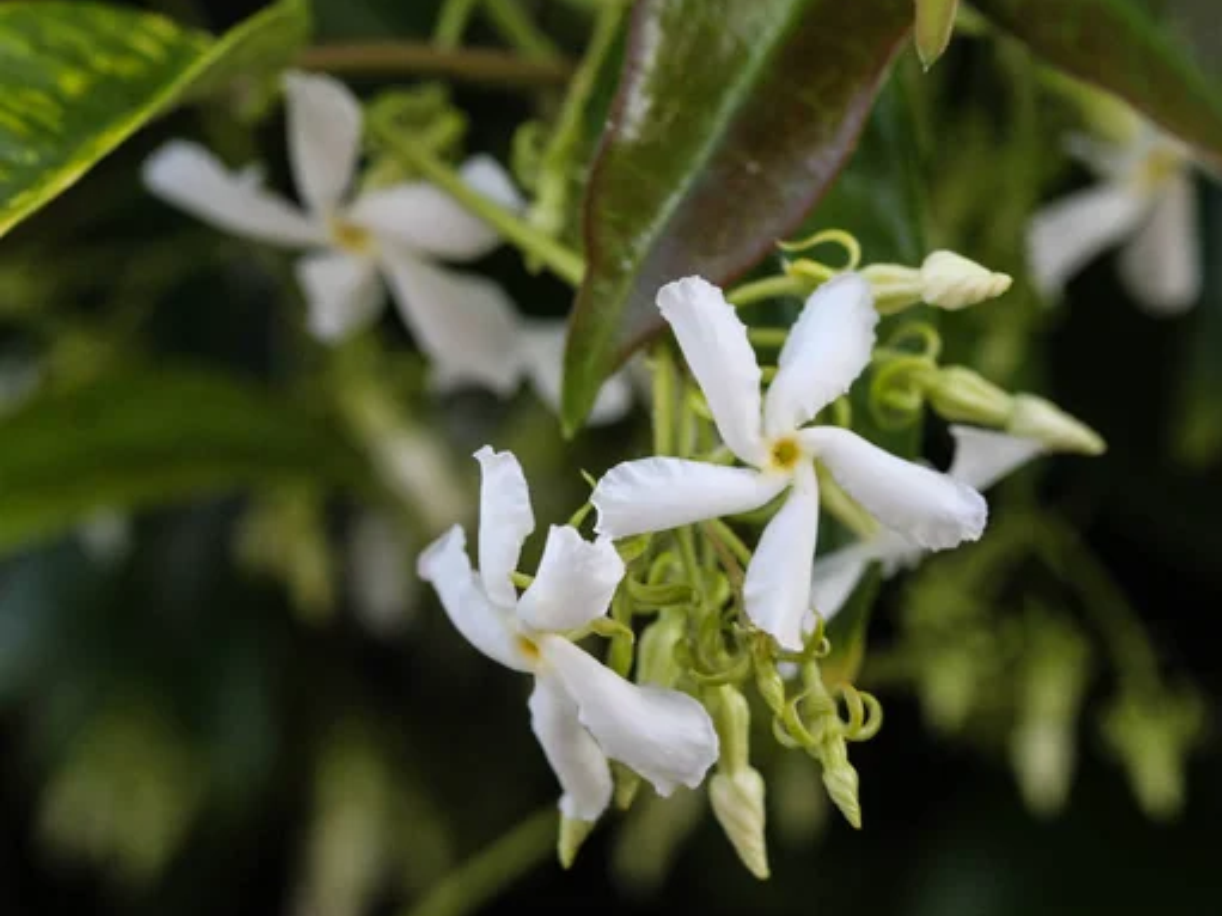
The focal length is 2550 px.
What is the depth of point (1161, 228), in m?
0.262
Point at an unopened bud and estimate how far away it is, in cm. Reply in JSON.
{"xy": [742, 814], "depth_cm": 17.5}
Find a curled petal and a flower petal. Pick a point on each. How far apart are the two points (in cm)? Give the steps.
Curled petal: pixel (675, 493), depth: about 16.0 cm
Flower petal: pixel (718, 362), depth: about 16.2 cm
Offset across the image: about 0.9 cm
Depth offset = 16.2 - 16.0 = 0.2 cm
Total distance = sqrt(offset across the image^2 + depth offset^2) = sqrt(0.9^2 + 0.2^2) = 0.9 cm
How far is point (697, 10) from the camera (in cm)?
18.0
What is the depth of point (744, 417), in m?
0.163
